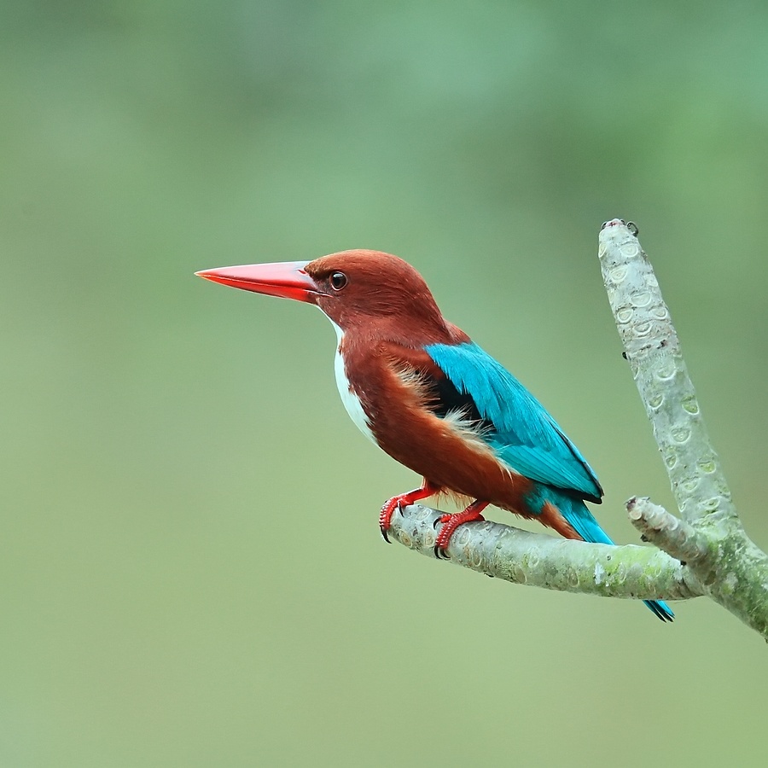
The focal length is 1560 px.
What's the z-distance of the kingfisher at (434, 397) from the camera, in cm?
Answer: Roughly 69.4 cm.
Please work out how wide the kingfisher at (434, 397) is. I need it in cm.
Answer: I'd say 9.1 cm.
